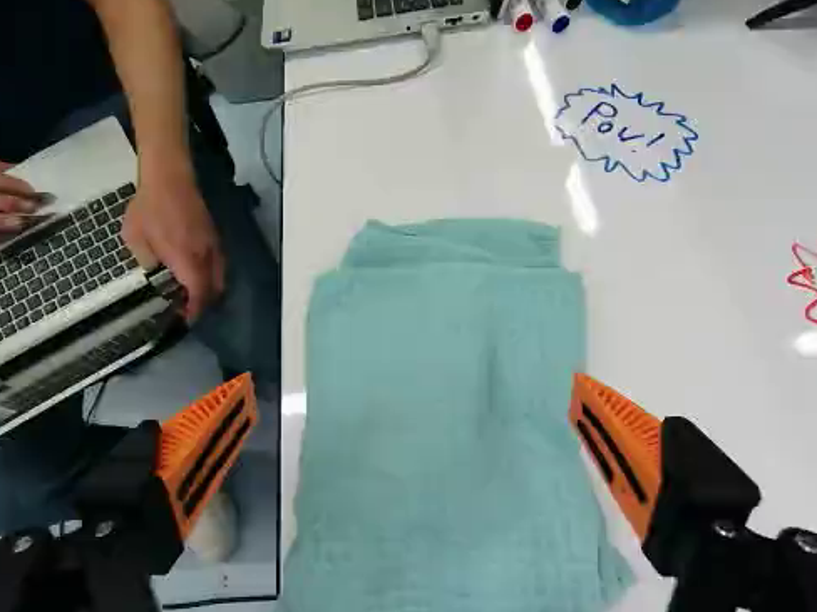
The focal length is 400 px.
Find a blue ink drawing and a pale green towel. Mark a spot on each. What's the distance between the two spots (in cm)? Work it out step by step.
Blue ink drawing: pixel (626, 134), depth ~ 31.4 cm
Pale green towel: pixel (441, 430), depth ~ 22.0 cm
Gap in the image plane ~ 25.4 cm
Depth gap = 31.4 - 22.0 = 9.4 cm
Straight-line distance = sqrt(gap in the image plane**2 + depth gap**2) = sqrt(25.4**2 + 9.4**2) = 27.1 cm
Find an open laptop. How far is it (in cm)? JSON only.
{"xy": [46, 271], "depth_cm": 45.0}
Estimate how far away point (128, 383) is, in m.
1.10
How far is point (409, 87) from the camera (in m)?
0.36
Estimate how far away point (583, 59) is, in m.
0.35
